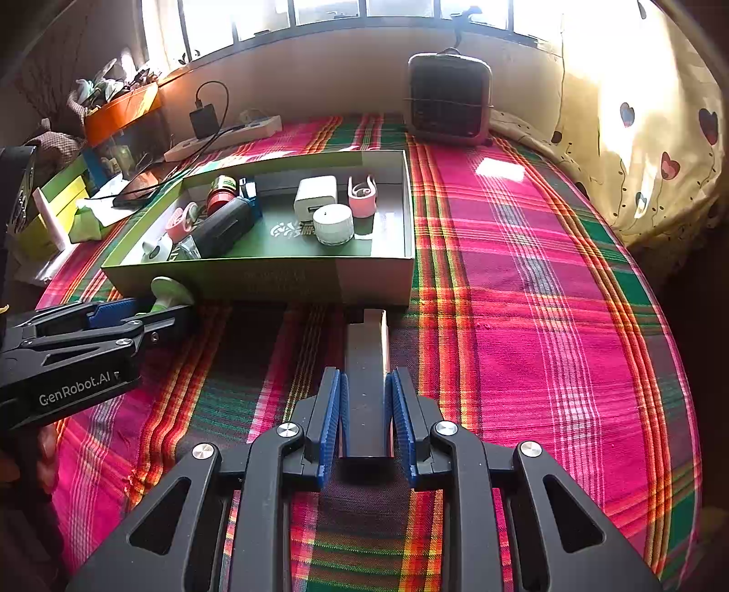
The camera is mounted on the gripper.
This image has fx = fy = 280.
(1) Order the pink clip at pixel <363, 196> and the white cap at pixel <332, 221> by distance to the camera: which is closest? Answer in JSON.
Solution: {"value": "white cap"}
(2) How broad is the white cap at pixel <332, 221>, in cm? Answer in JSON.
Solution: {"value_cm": 2.6}
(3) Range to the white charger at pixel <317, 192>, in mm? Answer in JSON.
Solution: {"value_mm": 201}
